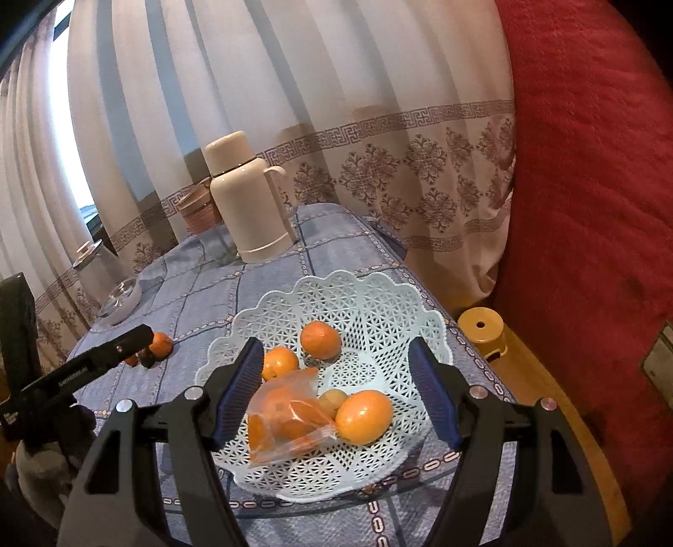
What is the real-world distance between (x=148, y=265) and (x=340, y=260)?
63.0 cm

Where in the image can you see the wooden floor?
[547, 379]

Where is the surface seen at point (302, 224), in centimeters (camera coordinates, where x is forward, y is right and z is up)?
(55.2, -6.7, 11.0)

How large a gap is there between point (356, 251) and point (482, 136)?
63.5 centimetres

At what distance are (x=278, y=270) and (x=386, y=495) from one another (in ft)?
1.169

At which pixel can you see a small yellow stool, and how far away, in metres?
[482,326], 0.892 metres

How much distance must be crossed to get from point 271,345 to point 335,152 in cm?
52.3

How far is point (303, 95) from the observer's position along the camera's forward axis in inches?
21.34

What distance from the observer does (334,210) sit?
590 millimetres

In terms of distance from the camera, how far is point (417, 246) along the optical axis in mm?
822

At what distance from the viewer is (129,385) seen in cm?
28.6

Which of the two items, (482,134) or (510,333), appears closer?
(482,134)

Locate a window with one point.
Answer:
(63, 84)

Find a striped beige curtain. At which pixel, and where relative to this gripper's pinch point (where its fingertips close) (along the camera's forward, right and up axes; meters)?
[337, 105], offset (0.398, 0.007, 0.445)

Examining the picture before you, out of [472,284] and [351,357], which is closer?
[351,357]

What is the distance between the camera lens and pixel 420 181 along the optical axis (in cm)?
69.3

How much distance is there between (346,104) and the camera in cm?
51.7

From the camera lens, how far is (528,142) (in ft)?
2.055

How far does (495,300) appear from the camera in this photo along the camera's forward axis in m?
1.005

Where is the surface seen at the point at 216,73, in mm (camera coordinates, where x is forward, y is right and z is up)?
(448, -292, 504)
